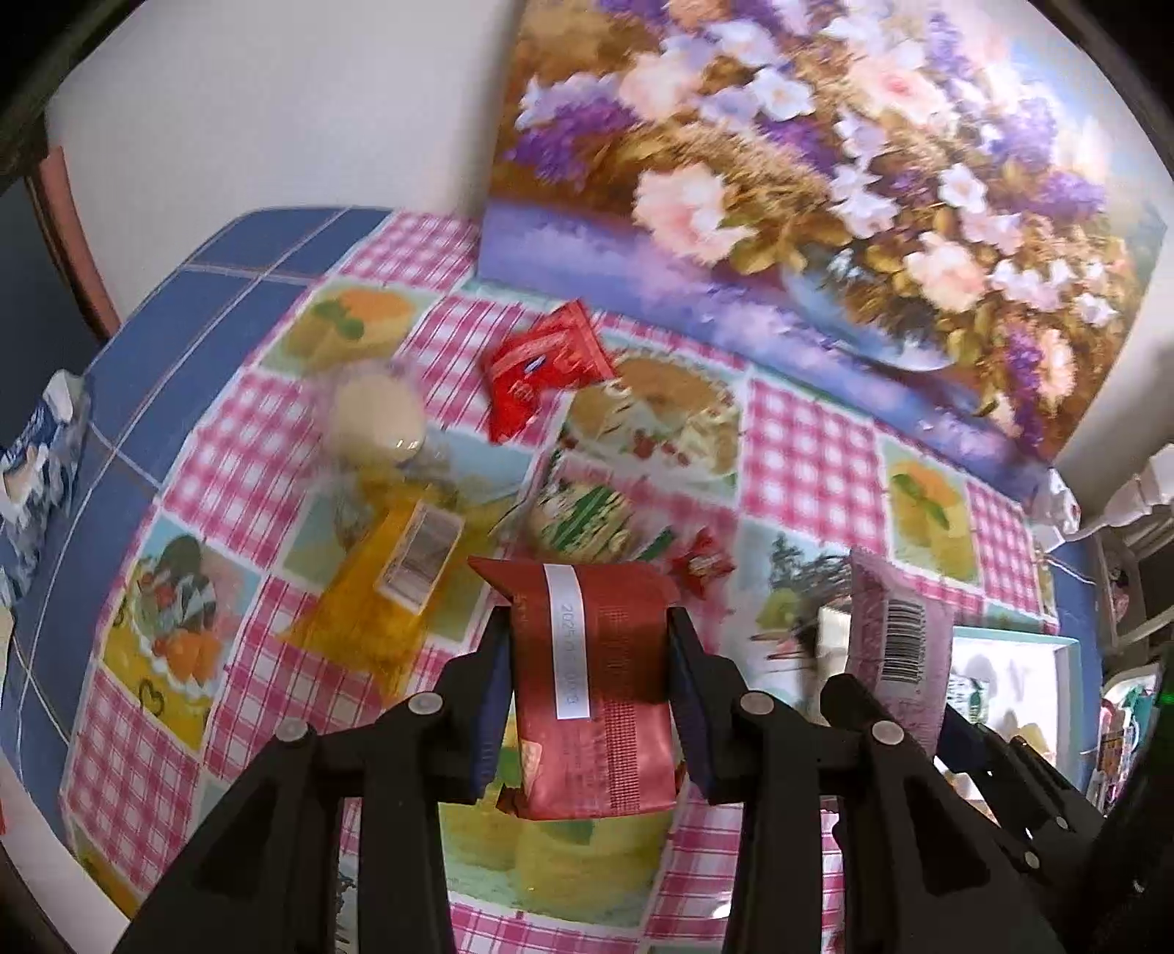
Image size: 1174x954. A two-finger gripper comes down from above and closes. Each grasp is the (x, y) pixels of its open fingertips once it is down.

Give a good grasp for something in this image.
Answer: [[336, 563], [459, 662]]

